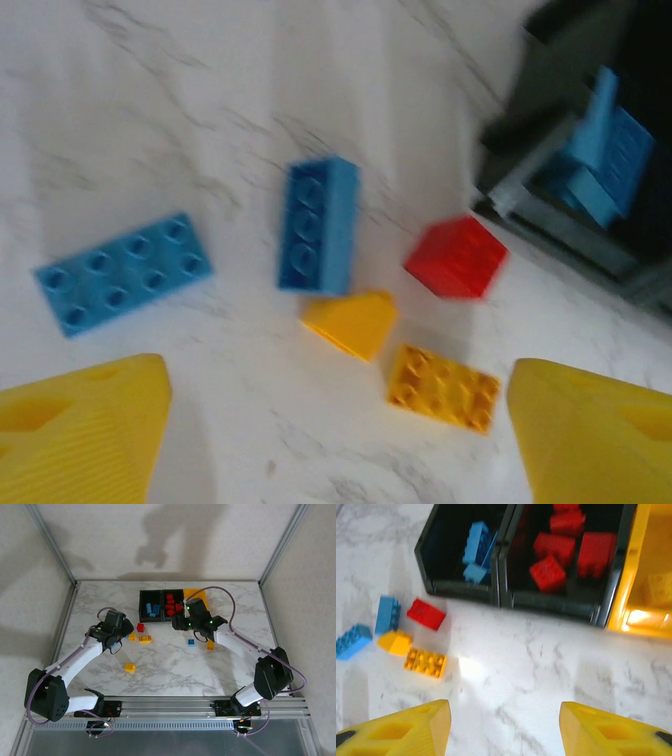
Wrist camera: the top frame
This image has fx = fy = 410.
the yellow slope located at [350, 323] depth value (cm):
18.7
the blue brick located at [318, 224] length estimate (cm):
6.2
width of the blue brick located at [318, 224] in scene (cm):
3.6
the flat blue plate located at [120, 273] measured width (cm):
2.9
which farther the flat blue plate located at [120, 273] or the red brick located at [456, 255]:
red brick
